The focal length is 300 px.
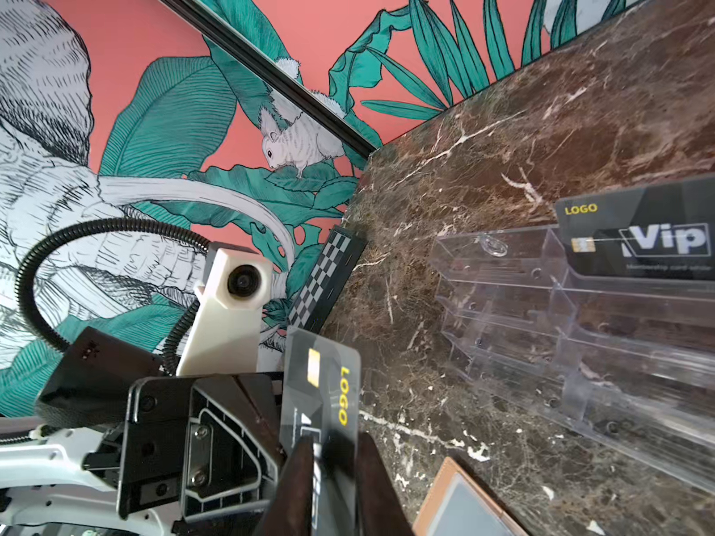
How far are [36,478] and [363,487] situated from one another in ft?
1.184

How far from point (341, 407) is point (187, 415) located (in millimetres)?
120

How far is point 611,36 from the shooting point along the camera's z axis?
1.171 feet

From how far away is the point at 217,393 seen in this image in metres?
0.151

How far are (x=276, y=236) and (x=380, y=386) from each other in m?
0.484

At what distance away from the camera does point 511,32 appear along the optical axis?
461 mm

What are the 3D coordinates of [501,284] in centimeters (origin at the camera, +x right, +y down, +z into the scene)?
(11.2, 1.3, 24.9)

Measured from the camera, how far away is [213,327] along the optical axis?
178 mm

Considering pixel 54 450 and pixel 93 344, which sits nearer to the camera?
pixel 93 344

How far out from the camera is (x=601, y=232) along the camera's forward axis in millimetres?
178

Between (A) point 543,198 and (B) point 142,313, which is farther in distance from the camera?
(B) point 142,313

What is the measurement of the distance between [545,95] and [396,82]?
310 millimetres

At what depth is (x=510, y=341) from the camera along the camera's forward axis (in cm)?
29.5

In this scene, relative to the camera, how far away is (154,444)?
0.152 meters

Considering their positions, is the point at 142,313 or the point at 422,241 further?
the point at 142,313

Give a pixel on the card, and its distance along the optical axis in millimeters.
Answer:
(322, 385), 97 millimeters

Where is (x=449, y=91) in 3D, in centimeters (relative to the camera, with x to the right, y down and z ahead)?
(16.8, -30.7, 59.0)

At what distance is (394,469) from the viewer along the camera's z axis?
33.3 cm
